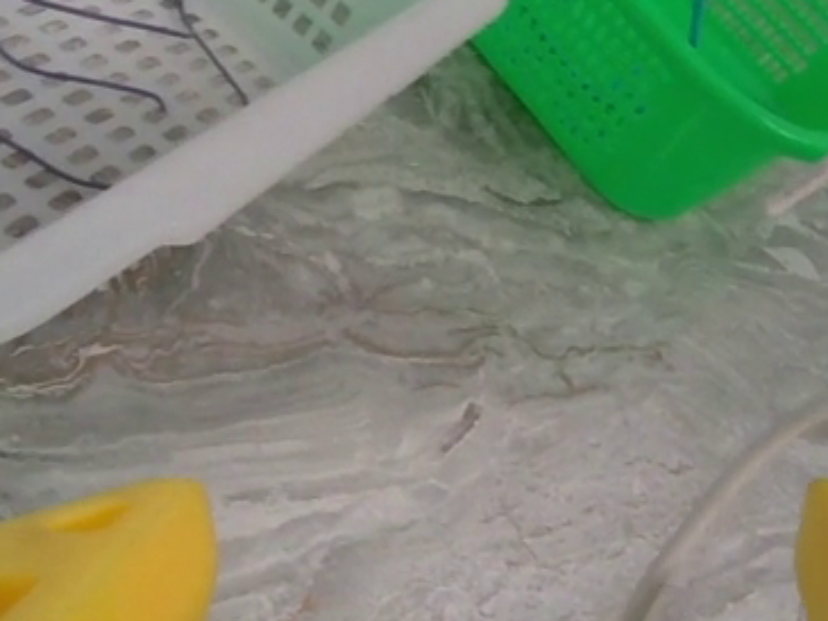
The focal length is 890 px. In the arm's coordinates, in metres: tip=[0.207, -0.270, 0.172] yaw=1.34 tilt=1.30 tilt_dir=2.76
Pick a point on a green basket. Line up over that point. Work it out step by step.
Green basket: at (674, 80)
Going straight down, the gripper lands: below the picture
Offset right in the picture ≈ 0.110 m
Offset up in the picture ≈ 0.232 m
Picture right, in the arm's axes = (cos(yaw), sin(yaw)) = (cos(1.34), sin(1.34)) = (0.229, 0.973)
Picture up, in the arm's axes = (-sin(yaw), cos(yaw)) = (-0.973, 0.229)
Move = offset right × picture right + offset up × picture up = 0.110 × (0.229, 0.973) + 0.232 × (-0.973, 0.229) = (-0.201, 0.160) m
Target = tip + move = (0.207, -0.270) + (-0.201, 0.160) = (0.006, -0.110) m
Length of the move = √((-0.201)² + 0.160²) = 0.257 m
Lined up to begin with (within 0.02 m)? 0.257 ≥ 0.02, so no
